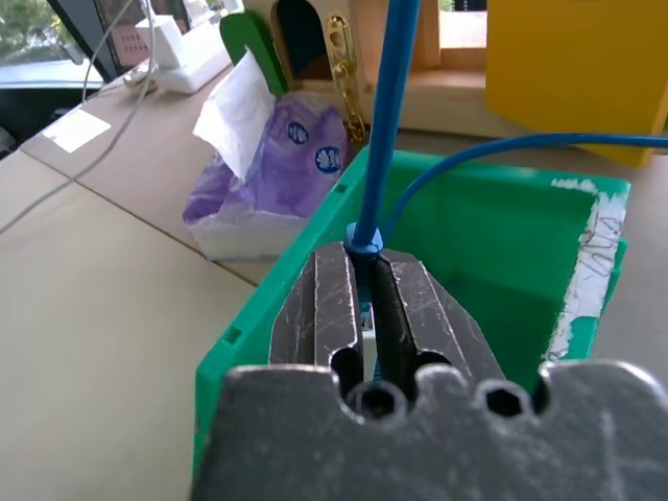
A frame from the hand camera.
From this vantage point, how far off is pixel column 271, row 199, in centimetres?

Roughly 26.6 centimetres.

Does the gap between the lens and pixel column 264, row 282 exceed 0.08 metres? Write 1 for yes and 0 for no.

1

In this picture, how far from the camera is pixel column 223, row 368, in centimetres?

I'd say 15.6 centimetres.

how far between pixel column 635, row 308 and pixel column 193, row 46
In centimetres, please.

About 53.1 centimetres.

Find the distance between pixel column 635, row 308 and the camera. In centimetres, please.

20.5 centimetres.

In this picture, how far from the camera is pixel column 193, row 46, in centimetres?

51.3 centimetres or so.

